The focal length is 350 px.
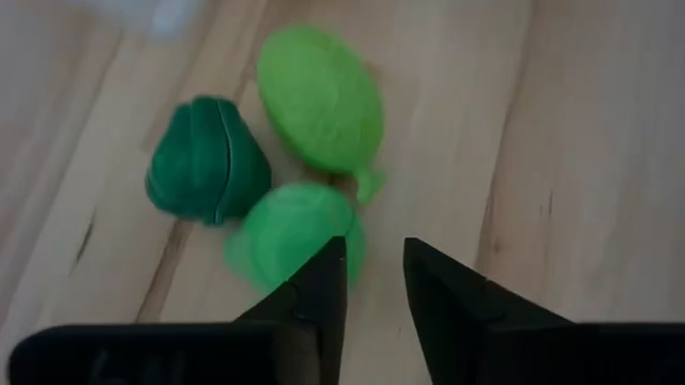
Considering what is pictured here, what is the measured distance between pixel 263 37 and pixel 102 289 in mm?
148

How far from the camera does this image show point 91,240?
0.542 feet

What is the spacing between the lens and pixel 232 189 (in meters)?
0.136

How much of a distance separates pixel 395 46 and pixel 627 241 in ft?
0.505

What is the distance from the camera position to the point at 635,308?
167 mm

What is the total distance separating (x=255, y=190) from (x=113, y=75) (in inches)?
4.22

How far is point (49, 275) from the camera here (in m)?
0.162

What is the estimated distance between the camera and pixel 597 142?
0.586ft

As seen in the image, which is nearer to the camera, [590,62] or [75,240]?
[75,240]

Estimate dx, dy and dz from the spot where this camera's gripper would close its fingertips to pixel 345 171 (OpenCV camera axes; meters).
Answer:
(-0.010, -0.029, 0.035)

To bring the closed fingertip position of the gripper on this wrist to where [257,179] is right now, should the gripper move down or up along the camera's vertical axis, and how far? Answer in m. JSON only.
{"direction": "up", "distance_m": 0.026}

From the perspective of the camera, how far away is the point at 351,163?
140mm

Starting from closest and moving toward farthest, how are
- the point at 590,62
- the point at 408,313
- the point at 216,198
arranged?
the point at 216,198 → the point at 408,313 → the point at 590,62

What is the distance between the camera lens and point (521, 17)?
18.8 centimetres

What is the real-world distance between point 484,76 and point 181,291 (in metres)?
0.187

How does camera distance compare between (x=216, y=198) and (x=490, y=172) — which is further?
(x=490, y=172)

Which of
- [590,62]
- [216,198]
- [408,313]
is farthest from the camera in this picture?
[590,62]

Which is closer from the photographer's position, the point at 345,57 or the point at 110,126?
the point at 345,57

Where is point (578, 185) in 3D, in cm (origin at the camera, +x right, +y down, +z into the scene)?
(11.9, -0.6, 17.5)

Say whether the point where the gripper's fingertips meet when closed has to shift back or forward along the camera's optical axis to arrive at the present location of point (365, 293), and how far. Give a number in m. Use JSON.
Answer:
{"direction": "forward", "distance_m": 0.055}

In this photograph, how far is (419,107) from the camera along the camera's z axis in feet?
0.587

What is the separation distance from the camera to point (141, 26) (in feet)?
0.596

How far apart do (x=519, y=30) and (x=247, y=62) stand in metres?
0.147

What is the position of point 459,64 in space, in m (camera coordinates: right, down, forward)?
(0.061, -0.070, 0.183)

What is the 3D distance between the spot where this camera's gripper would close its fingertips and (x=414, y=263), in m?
0.019

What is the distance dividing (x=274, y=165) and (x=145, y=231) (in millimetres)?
70

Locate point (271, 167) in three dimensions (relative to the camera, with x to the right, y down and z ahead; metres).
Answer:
(-0.036, -0.014, 0.172)
